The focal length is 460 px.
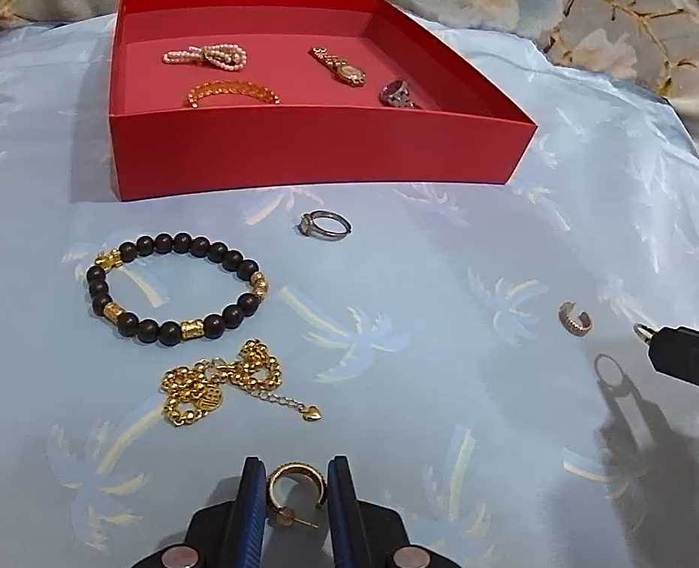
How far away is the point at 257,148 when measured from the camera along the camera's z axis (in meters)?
0.21

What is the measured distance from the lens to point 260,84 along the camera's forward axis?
0.31 m

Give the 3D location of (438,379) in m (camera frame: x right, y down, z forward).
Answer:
(0.033, 0.034, 0.166)

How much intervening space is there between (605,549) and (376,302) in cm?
13.3

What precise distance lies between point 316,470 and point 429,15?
0.54 metres

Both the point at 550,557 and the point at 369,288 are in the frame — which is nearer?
the point at 550,557

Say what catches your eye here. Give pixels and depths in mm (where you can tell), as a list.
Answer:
- red box [308,150]: 226 mm
- gold chain [212,382]
- silver ring [325,225]
- small watch [340,66]: 347 mm
- gold bangle [231,89]
- gold hoop earring [294,481]

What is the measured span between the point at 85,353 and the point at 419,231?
0.537ft

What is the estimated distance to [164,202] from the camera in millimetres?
209

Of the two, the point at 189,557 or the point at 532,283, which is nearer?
the point at 189,557

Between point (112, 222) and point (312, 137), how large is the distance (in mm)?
103

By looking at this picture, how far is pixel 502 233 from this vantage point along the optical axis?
250mm

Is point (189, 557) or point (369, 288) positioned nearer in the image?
point (189, 557)

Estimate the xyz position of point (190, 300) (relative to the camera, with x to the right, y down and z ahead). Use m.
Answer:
(-0.060, 0.005, 0.168)

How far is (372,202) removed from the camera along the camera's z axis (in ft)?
0.79

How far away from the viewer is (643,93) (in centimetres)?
55.5

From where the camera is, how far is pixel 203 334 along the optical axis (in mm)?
155

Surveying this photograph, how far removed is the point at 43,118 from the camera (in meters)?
0.26
